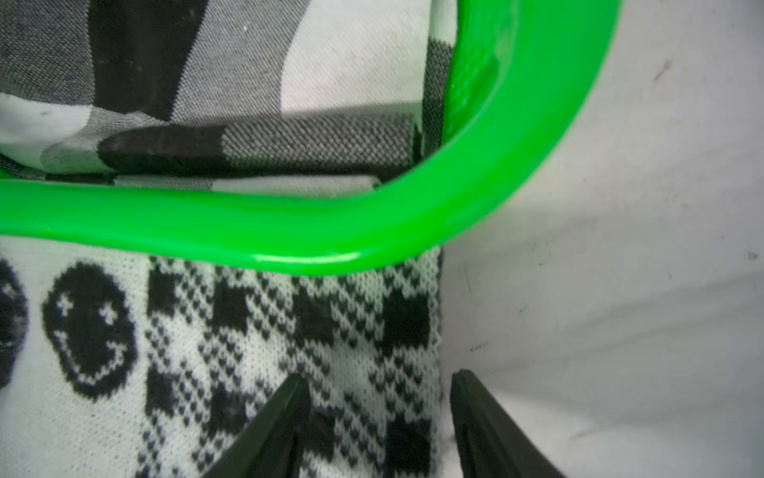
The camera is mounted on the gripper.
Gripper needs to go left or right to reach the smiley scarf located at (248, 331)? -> left
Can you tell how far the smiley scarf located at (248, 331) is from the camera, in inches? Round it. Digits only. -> 4
